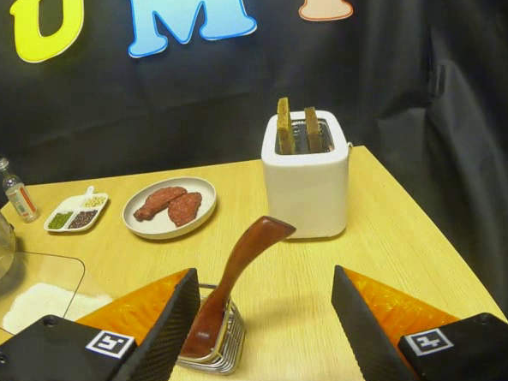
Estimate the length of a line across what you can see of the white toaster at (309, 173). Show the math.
True size: about 11.1 cm
Opposite edges: (264, 176), (347, 172)
Size in the image = sqrt((347 - 264)^2 + (176 - 172)^2) = 83 px
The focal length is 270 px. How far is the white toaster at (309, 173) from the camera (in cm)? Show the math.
Depth = focal length * true size / size in the image = 270 * 11.1 / 83 = 36.1 cm
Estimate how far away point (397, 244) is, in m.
0.351
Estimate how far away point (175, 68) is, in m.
0.661
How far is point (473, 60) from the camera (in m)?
0.528
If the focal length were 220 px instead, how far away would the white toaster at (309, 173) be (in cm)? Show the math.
Depth = focal length * true size / size in the image = 220 * 11.1 / 83 = 29.4 cm
